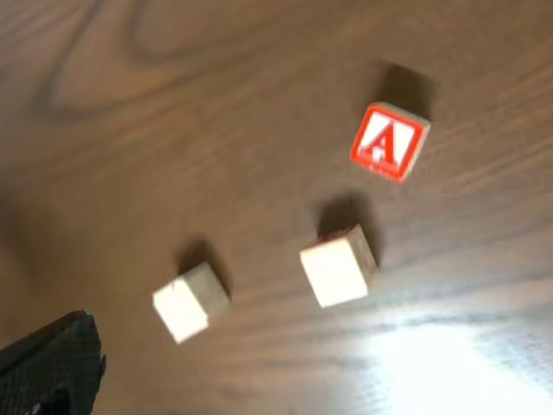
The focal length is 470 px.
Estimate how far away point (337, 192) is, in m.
0.276
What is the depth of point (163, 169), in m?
0.313
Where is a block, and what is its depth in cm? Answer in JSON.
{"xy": [189, 299], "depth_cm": 28.5}
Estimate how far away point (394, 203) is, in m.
0.266
